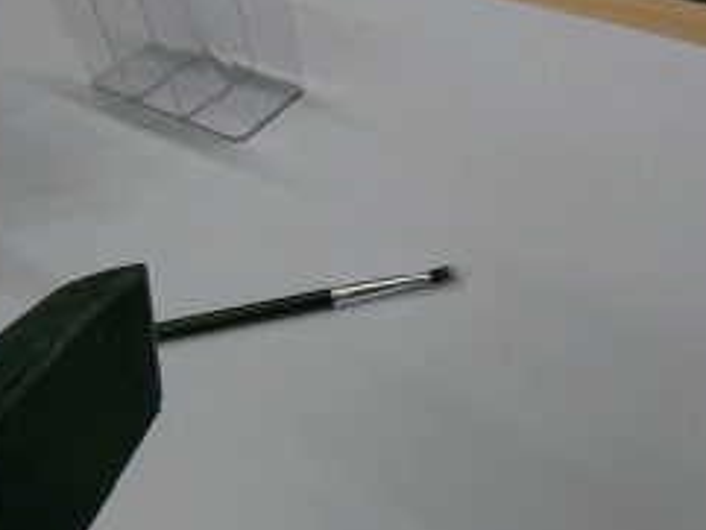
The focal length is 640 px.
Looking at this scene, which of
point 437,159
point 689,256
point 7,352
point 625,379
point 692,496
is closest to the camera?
point 7,352

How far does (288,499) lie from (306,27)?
313mm

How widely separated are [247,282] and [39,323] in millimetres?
198

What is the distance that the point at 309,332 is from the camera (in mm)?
253

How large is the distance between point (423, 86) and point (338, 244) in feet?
0.422

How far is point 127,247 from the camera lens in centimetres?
29.5

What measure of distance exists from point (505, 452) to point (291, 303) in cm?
10.0

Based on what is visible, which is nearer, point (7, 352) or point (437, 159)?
point (7, 352)

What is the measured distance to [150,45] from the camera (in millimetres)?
323

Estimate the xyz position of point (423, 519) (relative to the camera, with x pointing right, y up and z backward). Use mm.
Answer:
(22, -79, -199)

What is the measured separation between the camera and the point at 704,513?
0.624 ft

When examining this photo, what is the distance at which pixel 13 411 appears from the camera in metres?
0.063

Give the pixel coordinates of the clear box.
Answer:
(171, 16)

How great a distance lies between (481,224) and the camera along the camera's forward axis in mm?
282

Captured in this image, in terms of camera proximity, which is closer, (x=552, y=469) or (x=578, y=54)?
(x=552, y=469)

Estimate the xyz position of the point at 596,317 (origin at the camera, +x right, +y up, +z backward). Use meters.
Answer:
(0.094, -0.020, -0.242)

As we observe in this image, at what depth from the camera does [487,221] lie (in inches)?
11.16

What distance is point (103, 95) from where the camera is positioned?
385mm
